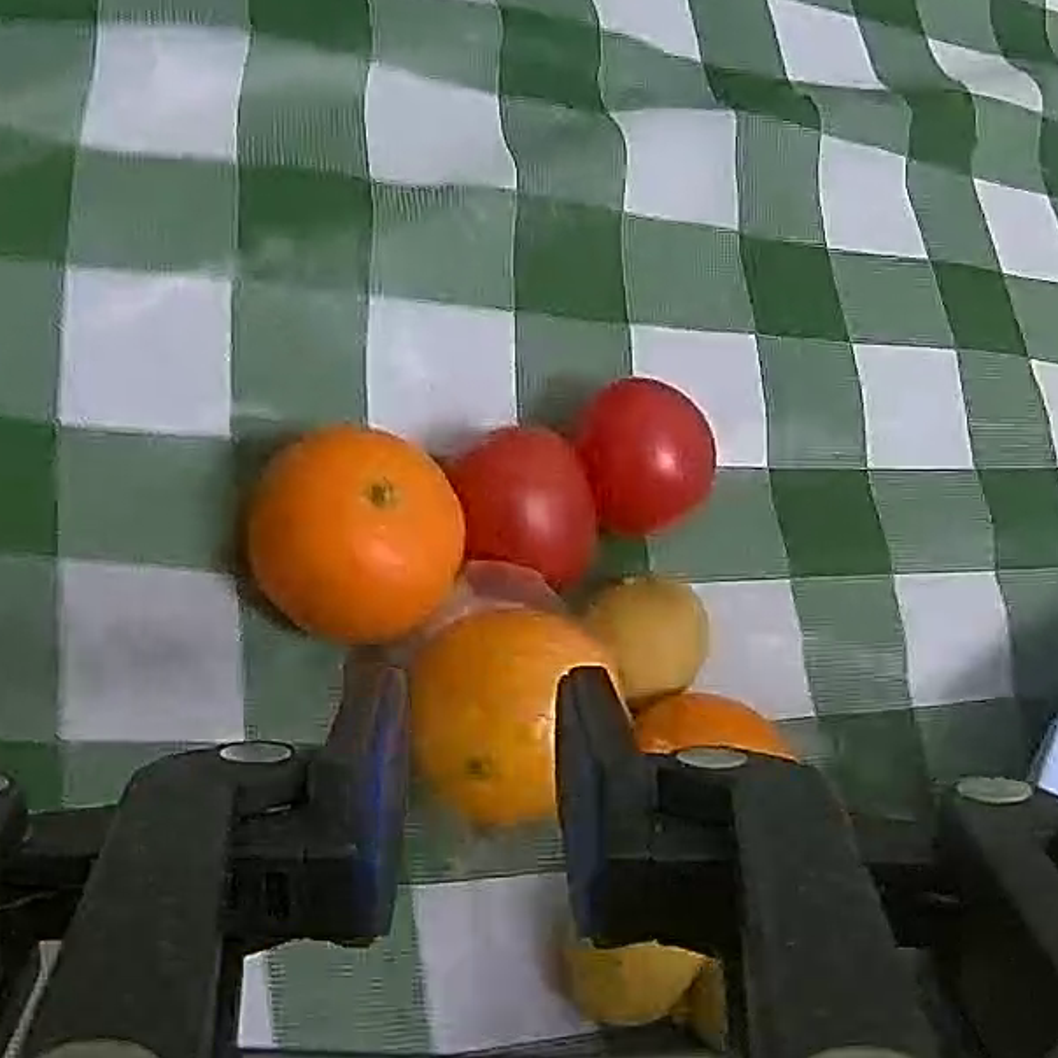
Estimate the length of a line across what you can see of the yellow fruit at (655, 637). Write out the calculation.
Real size ≈ 2.5 cm
Opposite edges: (622, 580), (686, 689)
Size in pixels = √((686 − 622)² + (689 − 580)²) = 126 px
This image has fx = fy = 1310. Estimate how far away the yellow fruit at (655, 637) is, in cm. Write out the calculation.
Distance from the camera = focal length × real size ÷ size in pixels = 1310 × 2.5 ÷ 126 = 26.0 cm
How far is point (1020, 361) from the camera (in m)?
0.337
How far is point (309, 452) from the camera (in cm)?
22.8
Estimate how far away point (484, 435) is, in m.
0.270
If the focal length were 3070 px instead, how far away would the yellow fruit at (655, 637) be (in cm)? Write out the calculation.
Distance from the camera = focal length × real size ÷ size in pixels = 3070 × 2.5 ÷ 126 = 60.9 cm
